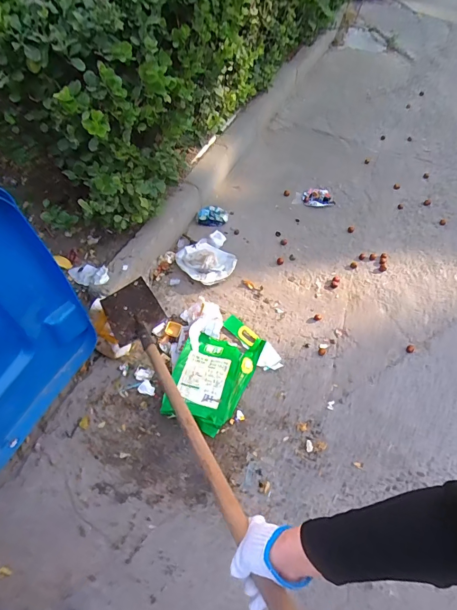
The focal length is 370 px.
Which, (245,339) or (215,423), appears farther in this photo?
(245,339)

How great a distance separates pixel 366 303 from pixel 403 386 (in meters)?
0.427

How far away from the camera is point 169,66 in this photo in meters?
1.376

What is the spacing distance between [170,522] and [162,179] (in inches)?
53.62

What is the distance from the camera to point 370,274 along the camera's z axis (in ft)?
6.183

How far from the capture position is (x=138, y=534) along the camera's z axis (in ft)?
3.886

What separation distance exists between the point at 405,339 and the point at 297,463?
29.44 inches

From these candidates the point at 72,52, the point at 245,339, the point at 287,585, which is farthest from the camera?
the point at 245,339

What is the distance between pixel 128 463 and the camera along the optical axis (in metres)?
1.307

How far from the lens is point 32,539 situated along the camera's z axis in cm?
115.5

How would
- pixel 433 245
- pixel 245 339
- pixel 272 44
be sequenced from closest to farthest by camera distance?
pixel 245 339
pixel 433 245
pixel 272 44

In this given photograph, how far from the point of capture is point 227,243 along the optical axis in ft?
6.282

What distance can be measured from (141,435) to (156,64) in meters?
1.276

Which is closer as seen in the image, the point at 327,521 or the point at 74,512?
the point at 327,521

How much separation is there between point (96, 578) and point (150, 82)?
1.557 meters

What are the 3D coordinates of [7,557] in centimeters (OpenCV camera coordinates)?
(-67.2, 76.6, 113.6)

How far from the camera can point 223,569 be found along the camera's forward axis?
3.724ft

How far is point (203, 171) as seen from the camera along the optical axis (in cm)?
206.7

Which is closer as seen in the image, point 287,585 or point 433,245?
point 287,585

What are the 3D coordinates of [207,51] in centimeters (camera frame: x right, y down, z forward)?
(-8.7, -104.2, 153.7)

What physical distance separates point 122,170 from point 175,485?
1150 mm

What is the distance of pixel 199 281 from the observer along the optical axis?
1.753 meters

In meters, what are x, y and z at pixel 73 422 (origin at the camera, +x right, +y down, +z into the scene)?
(-0.567, 0.430, 1.365)
